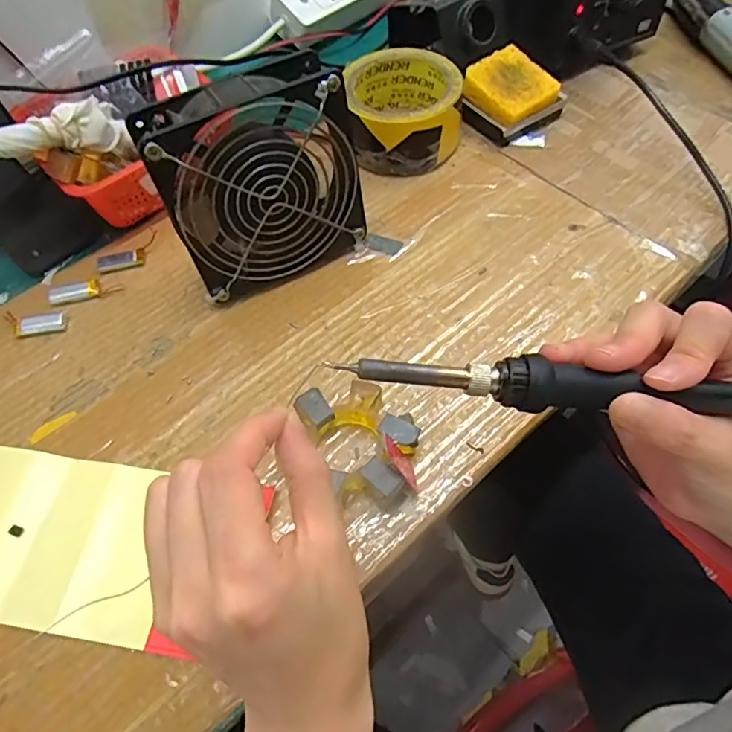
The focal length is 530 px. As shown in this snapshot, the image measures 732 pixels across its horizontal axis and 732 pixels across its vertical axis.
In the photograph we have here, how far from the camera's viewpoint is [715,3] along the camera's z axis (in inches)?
18.78

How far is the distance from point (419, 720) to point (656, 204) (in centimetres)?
93.8

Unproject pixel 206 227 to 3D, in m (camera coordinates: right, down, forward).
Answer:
(-0.096, -0.083, 0.318)

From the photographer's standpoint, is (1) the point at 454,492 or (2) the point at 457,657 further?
(2) the point at 457,657

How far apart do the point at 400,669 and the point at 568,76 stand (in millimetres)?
961

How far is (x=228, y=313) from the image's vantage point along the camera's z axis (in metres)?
0.364

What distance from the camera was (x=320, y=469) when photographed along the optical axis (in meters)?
0.197

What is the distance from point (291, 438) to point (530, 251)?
0.255 metres

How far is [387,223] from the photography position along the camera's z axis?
399 millimetres

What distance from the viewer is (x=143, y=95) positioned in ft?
1.403

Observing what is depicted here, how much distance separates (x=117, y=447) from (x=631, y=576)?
1.477ft

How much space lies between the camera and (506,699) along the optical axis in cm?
84.3

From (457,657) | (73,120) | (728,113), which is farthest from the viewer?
(457,657)

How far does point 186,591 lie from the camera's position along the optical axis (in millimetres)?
162

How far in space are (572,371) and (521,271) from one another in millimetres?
182

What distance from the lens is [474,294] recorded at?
0.362m

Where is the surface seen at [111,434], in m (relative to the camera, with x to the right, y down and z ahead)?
(-0.155, 0.042, 0.323)

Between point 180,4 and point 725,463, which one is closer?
point 725,463

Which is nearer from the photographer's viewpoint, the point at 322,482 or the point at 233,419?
the point at 322,482

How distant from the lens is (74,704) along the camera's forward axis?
0.250 meters

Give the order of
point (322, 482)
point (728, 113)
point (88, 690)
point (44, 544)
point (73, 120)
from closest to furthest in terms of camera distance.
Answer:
point (322, 482), point (88, 690), point (44, 544), point (73, 120), point (728, 113)

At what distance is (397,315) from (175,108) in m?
0.180

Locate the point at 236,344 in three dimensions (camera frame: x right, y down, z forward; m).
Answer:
(-0.086, -0.014, 0.350)
